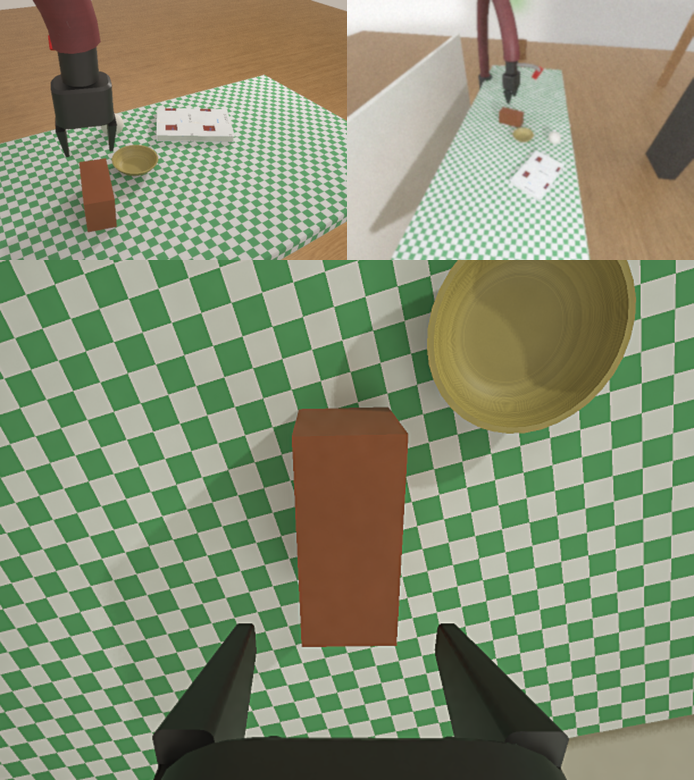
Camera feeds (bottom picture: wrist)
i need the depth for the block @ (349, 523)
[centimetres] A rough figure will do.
20

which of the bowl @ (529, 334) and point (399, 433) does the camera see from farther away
bowl @ (529, 334)

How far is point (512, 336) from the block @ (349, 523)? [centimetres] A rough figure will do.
12

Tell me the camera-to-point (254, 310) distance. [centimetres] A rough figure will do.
22

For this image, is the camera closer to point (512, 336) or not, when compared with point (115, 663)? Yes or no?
yes

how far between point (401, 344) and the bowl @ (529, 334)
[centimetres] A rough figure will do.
6

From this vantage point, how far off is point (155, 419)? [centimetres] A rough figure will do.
24

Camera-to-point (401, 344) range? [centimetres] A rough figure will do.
24

